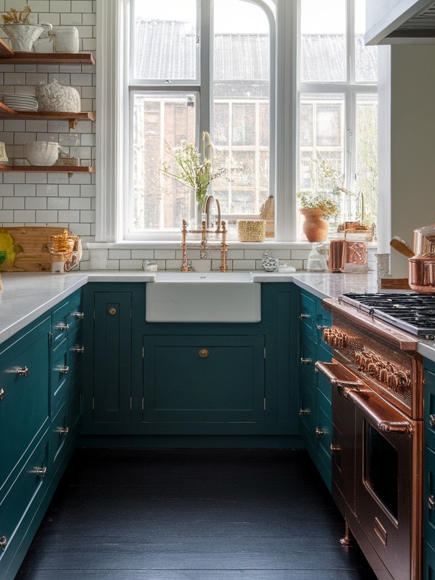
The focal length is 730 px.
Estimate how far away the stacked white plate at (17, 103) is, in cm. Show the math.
Edge pixels: (1, 99), (38, 102)
Physical span: about 22.1 cm
Apparent span = sqrt((38 - 1)^2 + (102 - 99)^2) = 37 px
Distance = focal length * physical span / apparent span = 730 * 22.1 / 37 = 436.0 cm
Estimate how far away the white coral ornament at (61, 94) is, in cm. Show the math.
Edge pixels: (36, 96), (80, 96)
Physical span: about 26.7 cm
Apparent span = 80 - 36 = 44 px
Distance = focal length * physical span / apparent span = 730 * 26.7 / 44 = 443.0 cm
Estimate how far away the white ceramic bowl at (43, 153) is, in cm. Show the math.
Edge pixels: (25, 153), (58, 153)
Physical span: about 20.4 cm
Apparent span = 58 - 25 = 33 px
Distance = focal length * physical span / apparent span = 730 * 20.4 / 33 = 451.3 cm
